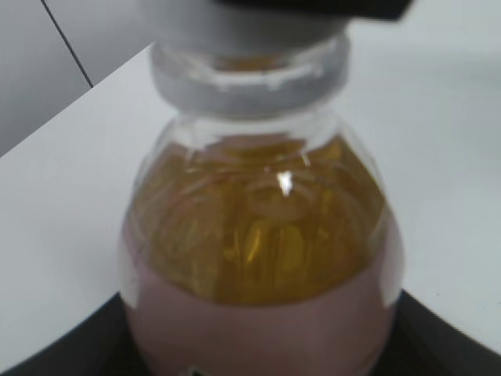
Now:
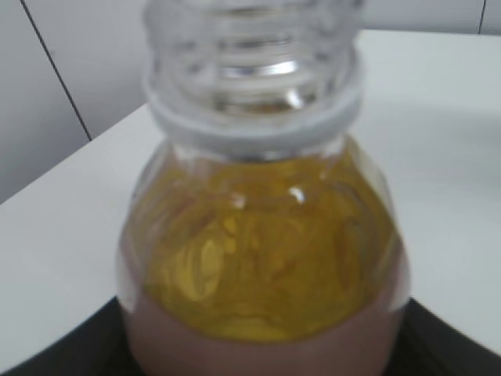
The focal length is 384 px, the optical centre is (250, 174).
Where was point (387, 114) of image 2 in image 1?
[403, 45]
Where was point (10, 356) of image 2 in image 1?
[26, 298]
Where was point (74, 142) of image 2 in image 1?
[75, 90]
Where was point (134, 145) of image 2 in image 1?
[136, 89]
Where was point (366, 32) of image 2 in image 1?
out of view
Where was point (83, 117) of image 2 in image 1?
[81, 62]
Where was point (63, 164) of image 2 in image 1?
[65, 111]
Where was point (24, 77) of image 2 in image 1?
[16, 20]
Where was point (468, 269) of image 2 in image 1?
[487, 201]
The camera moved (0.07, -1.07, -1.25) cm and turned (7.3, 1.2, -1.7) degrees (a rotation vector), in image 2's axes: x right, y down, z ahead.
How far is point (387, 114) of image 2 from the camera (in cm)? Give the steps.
In image 1: (403, 45)
Lens distortion: small
Corrected for the turn = (403, 45) rotated by (-7.3, -1.2, 1.7) degrees = (392, 103)
Parallax in y = 103 − 114 = -11 px
Pixels from centre = 103 − 174 = -71 px
Depth = (focal length × move down − pixels from centre × move ahead) ÷ parallax = (384 × (-1.07) − (-71) × (-1.25)) ÷ (-11) = (-410.88 − 88.75) ÷ (-11) = -499.63 ÷ (-11) = 45.4 cm
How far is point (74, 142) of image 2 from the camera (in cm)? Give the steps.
In image 1: (75, 90)
Lens distortion: small
Corrected for the turn = (75, 90) rotated by (-7.3, -1.2, 1.7) degrees = (71, 134)
Parallax in y = 134 − 142 = -8 px, too small to triangulate
Depth by eye ≈ 58.9 cm
